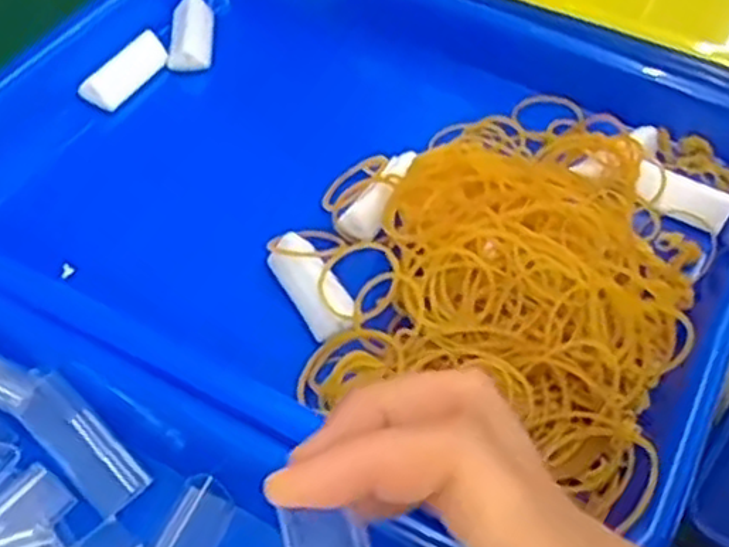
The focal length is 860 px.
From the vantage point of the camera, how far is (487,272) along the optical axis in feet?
1.025

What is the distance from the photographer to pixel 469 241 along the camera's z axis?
1.058ft

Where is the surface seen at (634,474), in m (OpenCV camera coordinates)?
(0.093, 0.069, 0.293)

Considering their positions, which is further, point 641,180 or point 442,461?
point 641,180

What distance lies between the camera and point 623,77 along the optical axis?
1.333ft

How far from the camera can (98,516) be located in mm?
289

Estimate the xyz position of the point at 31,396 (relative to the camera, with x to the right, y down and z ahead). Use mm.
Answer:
(-116, 43, 304)

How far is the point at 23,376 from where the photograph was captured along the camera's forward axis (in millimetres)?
309

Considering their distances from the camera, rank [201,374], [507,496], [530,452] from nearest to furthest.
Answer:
1. [507,496]
2. [530,452]
3. [201,374]

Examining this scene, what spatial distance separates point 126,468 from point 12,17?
4.719ft

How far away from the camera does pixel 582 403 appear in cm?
30.1

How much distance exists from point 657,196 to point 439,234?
0.106 meters

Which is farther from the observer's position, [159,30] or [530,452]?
[159,30]

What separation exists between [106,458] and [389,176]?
15.7 centimetres

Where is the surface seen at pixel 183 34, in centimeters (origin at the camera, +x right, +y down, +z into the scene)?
(-9.0, -11.8, 43.1)

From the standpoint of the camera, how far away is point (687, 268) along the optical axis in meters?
0.353

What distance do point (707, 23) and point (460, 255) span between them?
16.62 inches

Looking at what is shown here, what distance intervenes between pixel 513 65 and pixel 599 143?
0.076m

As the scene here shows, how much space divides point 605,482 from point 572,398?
3.0cm

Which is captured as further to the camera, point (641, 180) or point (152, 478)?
point (641, 180)

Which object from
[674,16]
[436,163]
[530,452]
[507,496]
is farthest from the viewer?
[674,16]

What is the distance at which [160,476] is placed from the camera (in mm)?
301

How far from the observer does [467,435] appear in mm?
189
